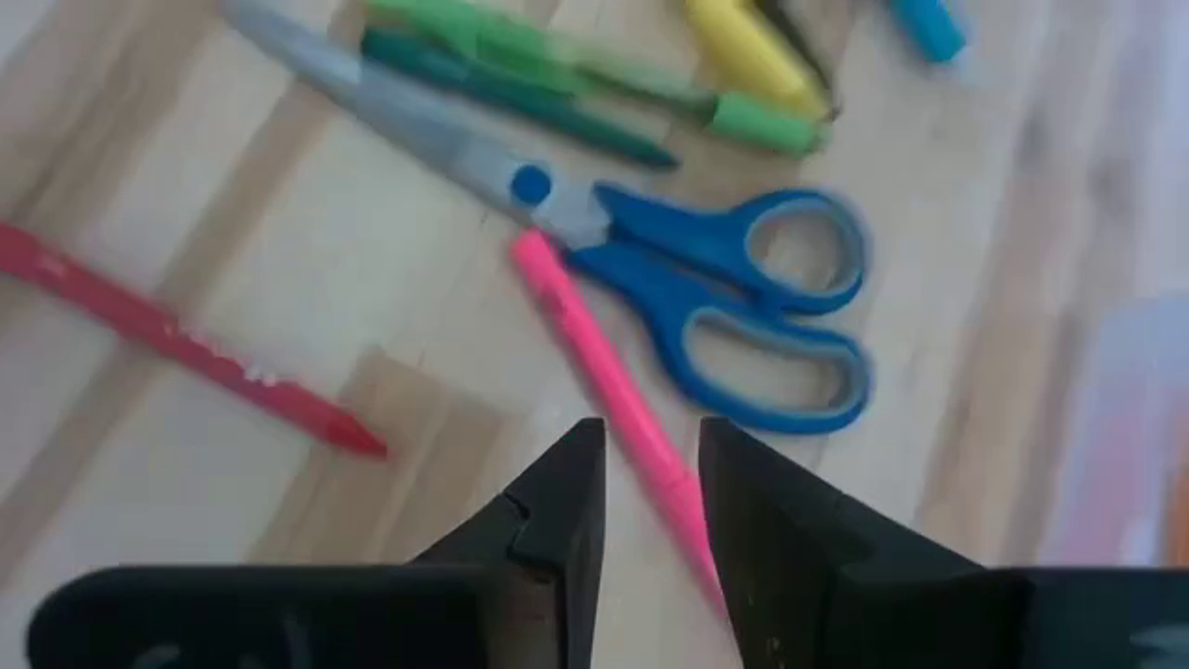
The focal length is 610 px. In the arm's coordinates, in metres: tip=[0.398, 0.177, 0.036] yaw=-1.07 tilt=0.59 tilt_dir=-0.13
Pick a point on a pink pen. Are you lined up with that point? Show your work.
Pink pen: at (666, 476)
Where the gripper would land: (564, 426)
Gap right in the picture ≈ 0.026 m
Gap up in the picture ≈ -0.013 m
Picture right, in the arm's axes = (cos(yaw), sin(yaw)) = (cos(-1.07), sin(-1.07)) = (0.480, -0.877)
Picture up, in the arm's axes = (-sin(yaw), cos(yaw)) = (0.877, 0.480)
Move = gap right × picture right + gap up × picture up = 0.026 × (0.480, -0.877) + (-0.013) × (0.877, 0.480) = (0.001, -0.029) m
Target = tip + move = (0.398, 0.177) + (0.001, -0.029) = (0.399, 0.148) m
Distance to move = √(0.001² + (-0.029)²) = 0.029 m
Lined up (within 0.02 m)? 0.029 ≥ 0.02, so no
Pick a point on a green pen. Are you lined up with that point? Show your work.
Green pen: at (391, 47)
Where the gripper would land: (564, 426)
Gap right in the picture ≈ -0.046 m
Gap up in the picture ≈ 0.091 m
Picture right, in the arm's axes = (cos(yaw), sin(yaw)) = (cos(-1.07), sin(-1.07)) = (0.480, -0.877)
Picture up, in the arm's axes = (-sin(yaw), cos(yaw)) = (0.877, 0.480)
Move = gap right × picture right + gap up × picture up = -0.046 × (0.480, -0.877) + 0.091 × (0.877, 0.480) = (0.058, 0.084) m
Target = tip + move = (0.398, 0.177) + (0.058, 0.084) = (0.456, 0.261) m
Distance to move = √(0.058² + 0.084²) = 0.102 m
Lined up (within 0.02 m)? 0.102 ≥ 0.02, so no
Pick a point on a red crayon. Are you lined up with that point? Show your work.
Red crayon: at (34, 262)
Where the gripper would land: (564, 426)
Gap right in the picture ≈ -0.110 m
Gap up in the picture ≈ 0.033 m
Picture right, in the arm's axes = (cos(yaw), sin(yaw)) = (cos(-1.07), sin(-1.07)) = (0.480, -0.877)
Picture up, in the arm's axes = (-sin(yaw), cos(yaw)) = (0.877, 0.480)
Move = gap right × picture right + gap up × picture up = -0.110 × (0.480, -0.877) + 0.033 × (0.877, 0.480) = (-0.024, 0.112) m
Target = tip + move = (0.398, 0.177) + (-0.024, 0.112) = (0.374, 0.289) m
Distance to move = √((-0.024)² + 0.112²) = 0.115 m
Lined up (within 0.02 m)? 0.115 ≥ 0.02, so no
